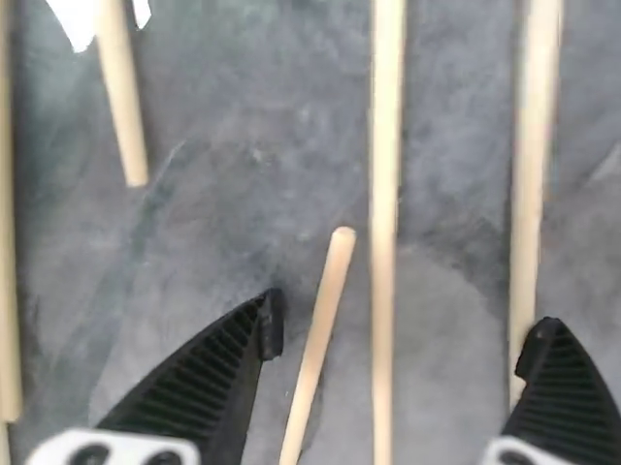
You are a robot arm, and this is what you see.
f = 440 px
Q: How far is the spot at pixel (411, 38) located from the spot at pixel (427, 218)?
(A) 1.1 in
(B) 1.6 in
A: B
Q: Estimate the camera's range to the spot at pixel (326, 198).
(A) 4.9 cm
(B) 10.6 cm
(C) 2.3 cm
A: B
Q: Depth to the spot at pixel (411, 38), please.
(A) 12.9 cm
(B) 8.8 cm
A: B
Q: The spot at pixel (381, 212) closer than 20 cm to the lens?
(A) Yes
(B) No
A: A
